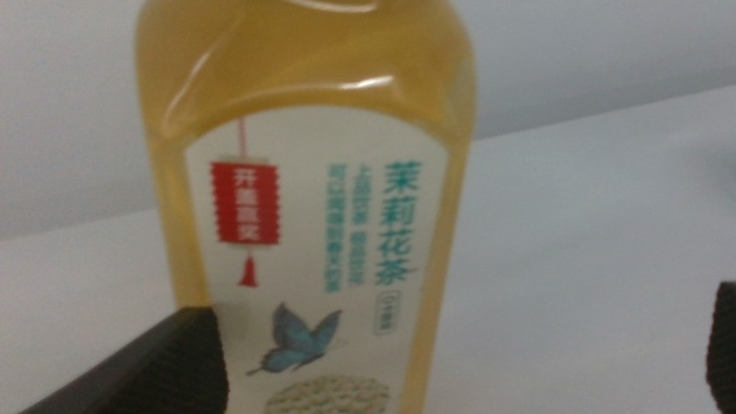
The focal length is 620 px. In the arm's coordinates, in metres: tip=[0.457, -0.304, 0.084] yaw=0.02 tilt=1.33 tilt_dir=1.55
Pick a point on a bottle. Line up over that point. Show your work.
Bottle: pixel (309, 216)
Going straight down, the gripper lands: below the picture
Offset right in the picture ≈ -0.032 m
Offset up in the picture ≈ 0.009 m
Picture right, in the arm's axes = (cos(yaw), sin(yaw)) = (cos(0.02), sin(0.02)) = (1.000, 0.020)
Picture up, in the arm's axes = (-sin(yaw), cos(yaw)) = (-0.020, 1.000)
Move = offset right · picture right + offset up · picture up = -0.032 · (1.000, 0.020) + 0.009 · (-0.020, 1.000) = (-0.032, 0.008) m
Target = tip + move = (0.457, -0.304) + (-0.032, 0.008) = (0.425, -0.296) m
Distance to move = √((-0.032)² + 0.008²) = 0.033 m
Already lined up (within 0.02 m)? 0.033 ≥ 0.02, so no
